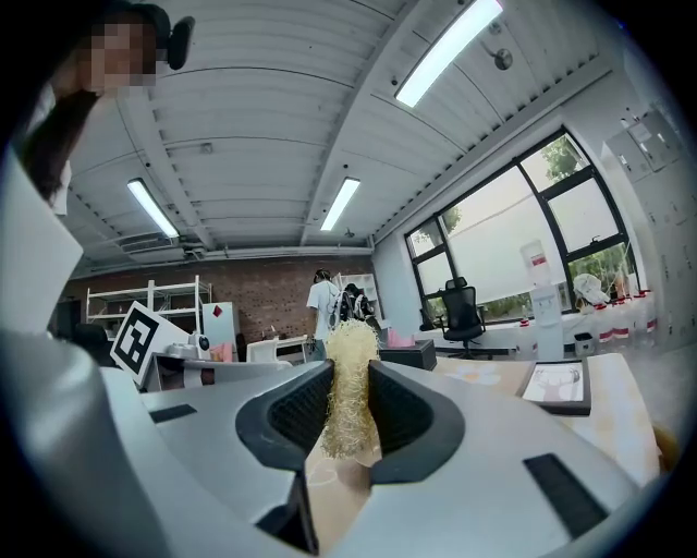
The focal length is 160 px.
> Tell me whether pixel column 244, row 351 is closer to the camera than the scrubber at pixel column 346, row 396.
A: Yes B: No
B
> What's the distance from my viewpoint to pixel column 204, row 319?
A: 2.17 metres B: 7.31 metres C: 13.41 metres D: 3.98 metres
A
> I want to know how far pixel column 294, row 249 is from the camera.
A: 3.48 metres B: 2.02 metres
A
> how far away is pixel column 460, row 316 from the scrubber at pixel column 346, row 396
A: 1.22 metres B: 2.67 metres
B
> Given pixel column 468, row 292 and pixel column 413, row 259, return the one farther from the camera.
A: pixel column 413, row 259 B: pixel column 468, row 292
A
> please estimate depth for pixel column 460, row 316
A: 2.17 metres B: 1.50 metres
A
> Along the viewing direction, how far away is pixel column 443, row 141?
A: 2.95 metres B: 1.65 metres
B
